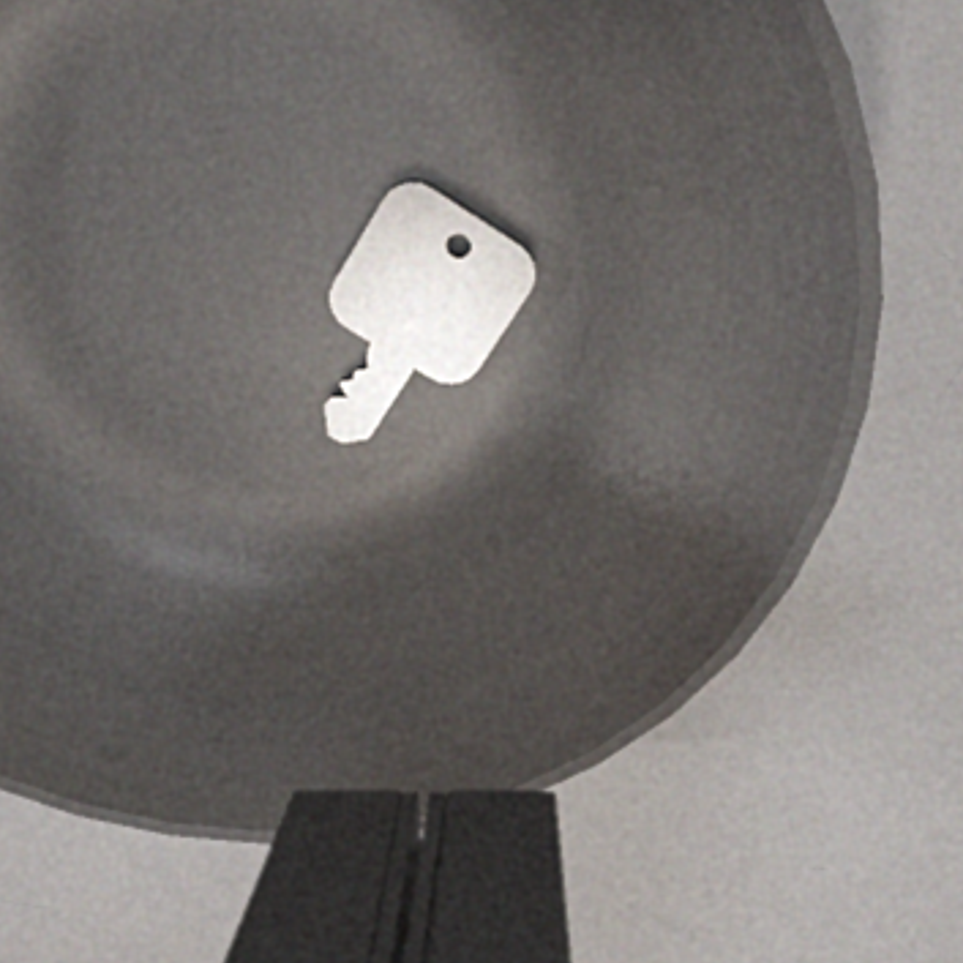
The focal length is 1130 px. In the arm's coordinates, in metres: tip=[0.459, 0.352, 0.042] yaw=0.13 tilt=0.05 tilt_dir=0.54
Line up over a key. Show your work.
Key: pixel (421, 298)
Going straight down, the gripper lands at: (478, 342)
Offset right in the picture ~ -0.008 m
Offset up in the picture ~ 0.007 m
Picture right, in the arm's axes = (cos(yaw), sin(yaw)) = (cos(0.13), sin(0.13)) = (0.992, 0.130)
Picture up, in the arm's axes = (-sin(yaw), cos(yaw)) = (-0.130, 0.992)
Move = offset right * picture right + offset up * picture up = -0.008 * (0.992, 0.130) + 0.007 * (-0.130, 0.992) = (-0.009, 0.006) m
Target = tip + move = (0.459, 0.352) + (-0.009, 0.006) = (0.450, 0.358) m
Length of the move = sqrt((-0.009)**2 + 0.006**2) = 0.011 m
Lined up before the move (within 0.02 m)? 0.011 < 0.02, so yes
